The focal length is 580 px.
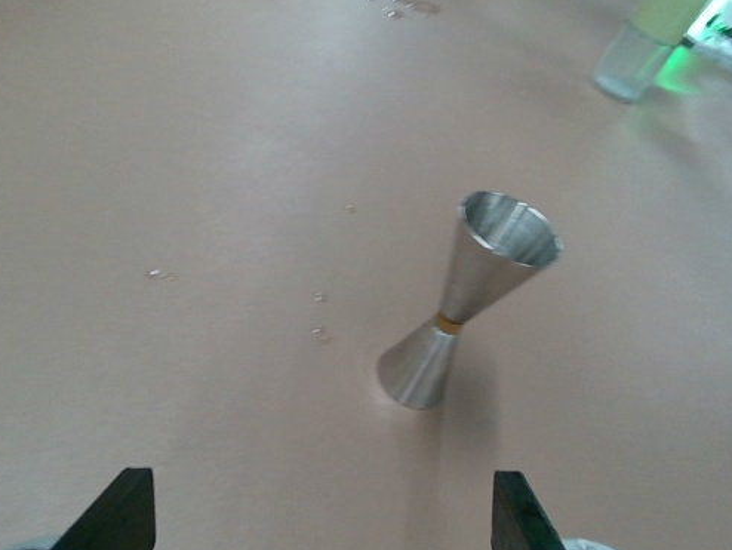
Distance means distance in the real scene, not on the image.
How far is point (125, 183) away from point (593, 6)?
3.383 feet

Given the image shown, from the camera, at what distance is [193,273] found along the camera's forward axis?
0.32m

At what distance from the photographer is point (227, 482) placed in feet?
0.81

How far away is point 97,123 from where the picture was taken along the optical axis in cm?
37.7

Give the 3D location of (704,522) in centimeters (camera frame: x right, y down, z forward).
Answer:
(18.9, 13.8, 32.2)

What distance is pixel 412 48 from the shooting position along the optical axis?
64.2 cm

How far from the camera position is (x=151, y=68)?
443 mm

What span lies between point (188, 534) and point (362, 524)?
0.244ft

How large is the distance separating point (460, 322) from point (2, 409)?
0.671 ft

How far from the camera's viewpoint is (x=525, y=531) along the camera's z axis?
0.12 metres

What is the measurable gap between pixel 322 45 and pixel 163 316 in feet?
1.24

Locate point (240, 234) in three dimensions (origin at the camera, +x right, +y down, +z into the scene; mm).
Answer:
(-77, -25, 352)

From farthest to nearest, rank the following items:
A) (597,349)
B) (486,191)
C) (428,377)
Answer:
(597,349) > (428,377) > (486,191)

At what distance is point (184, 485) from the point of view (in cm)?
24.1

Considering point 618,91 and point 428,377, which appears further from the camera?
point 618,91

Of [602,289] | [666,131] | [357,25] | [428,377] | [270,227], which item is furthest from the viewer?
[666,131]

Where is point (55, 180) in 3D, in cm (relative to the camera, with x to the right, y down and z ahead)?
(-18.2, -5.6, 33.1)

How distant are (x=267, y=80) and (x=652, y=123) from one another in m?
0.52

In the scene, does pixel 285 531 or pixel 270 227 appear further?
pixel 270 227

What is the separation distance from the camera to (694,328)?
451 millimetres

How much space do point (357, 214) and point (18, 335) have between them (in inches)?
8.75

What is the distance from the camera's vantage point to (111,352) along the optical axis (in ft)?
0.89

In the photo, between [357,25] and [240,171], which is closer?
[240,171]
